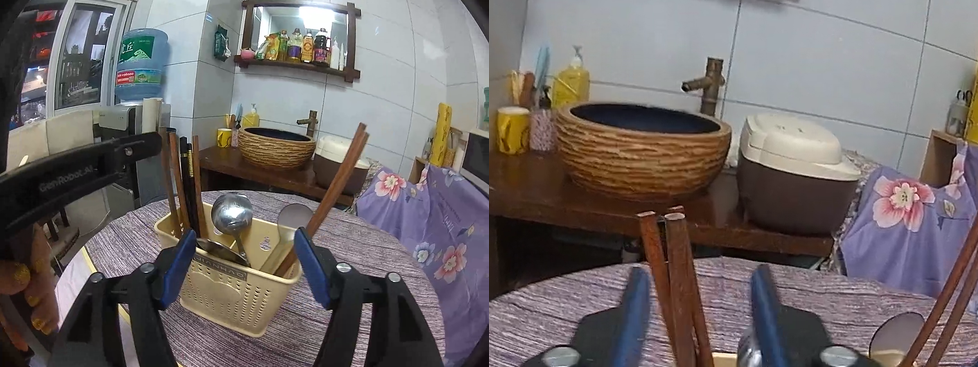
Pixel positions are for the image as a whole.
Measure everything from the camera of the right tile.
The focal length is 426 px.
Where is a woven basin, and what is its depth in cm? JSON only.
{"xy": [645, 148], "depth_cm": 75.2}
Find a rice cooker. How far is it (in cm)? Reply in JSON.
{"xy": [797, 169], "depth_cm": 71.8}
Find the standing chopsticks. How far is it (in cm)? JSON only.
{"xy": [679, 301], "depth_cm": 17.7}
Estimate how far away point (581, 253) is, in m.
1.088
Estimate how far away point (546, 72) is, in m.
1.104
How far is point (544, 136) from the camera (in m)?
1.020
